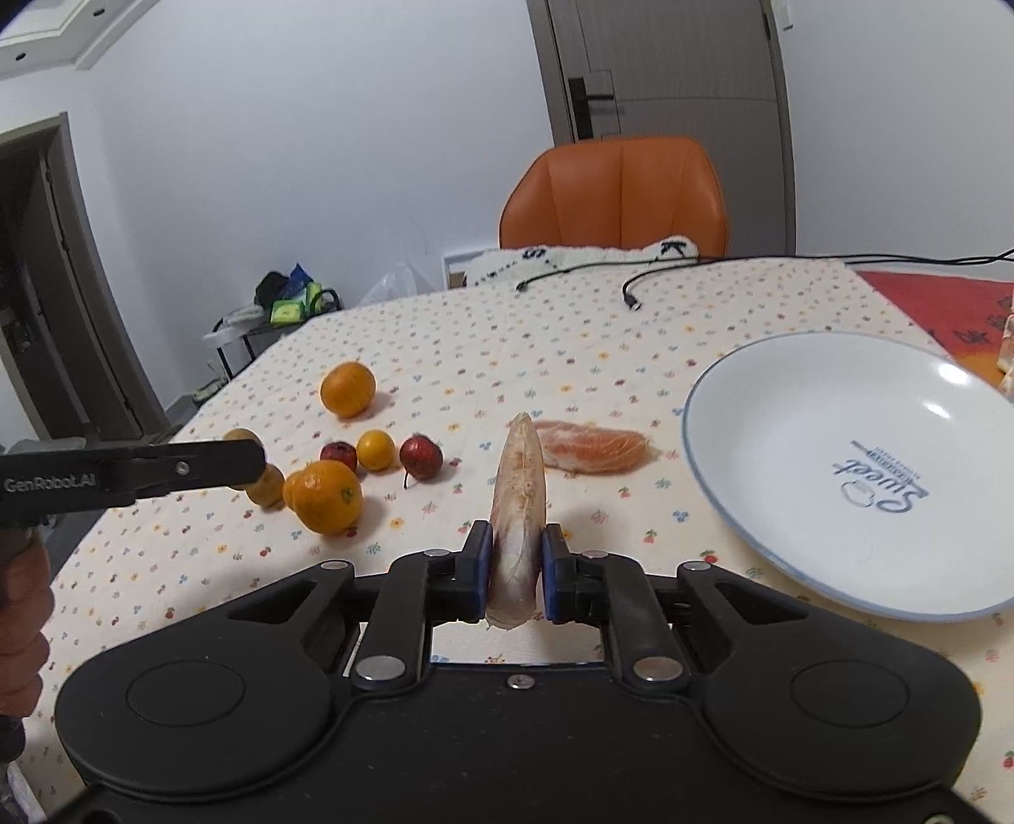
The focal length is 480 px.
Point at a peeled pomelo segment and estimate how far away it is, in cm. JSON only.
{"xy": [575, 447], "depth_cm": 24.2}
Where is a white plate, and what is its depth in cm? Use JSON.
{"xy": [860, 459], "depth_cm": 20.3}
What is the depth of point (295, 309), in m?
1.741
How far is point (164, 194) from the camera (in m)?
1.691
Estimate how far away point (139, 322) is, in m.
2.124
